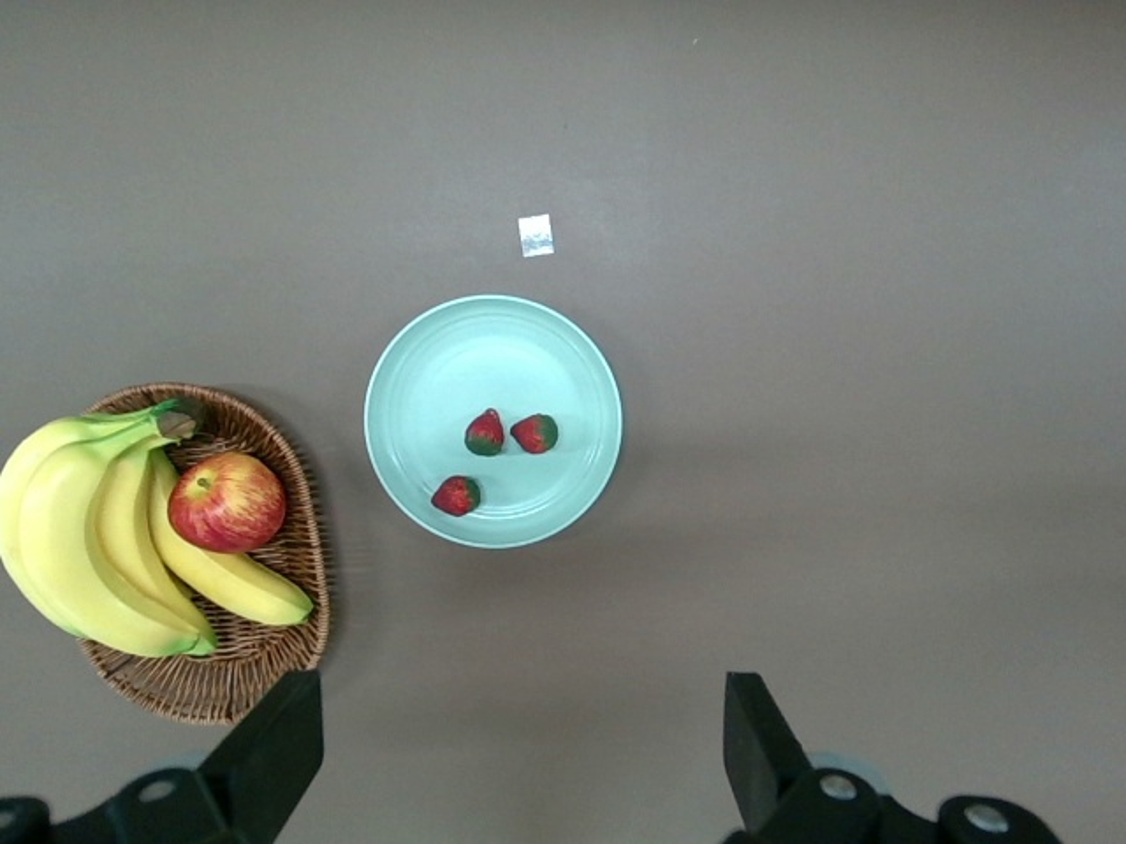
For a two-finger grasp, how wide is the mint-green plate at column 479, row 352?
Answer:
7.8 in.
depth from camera for the mint-green plate at column 479, row 352
Answer:
21.0 in.
Tell me the distance from the viewpoint to the red strawberry at column 460, row 493.
Answer:
20.7 in.
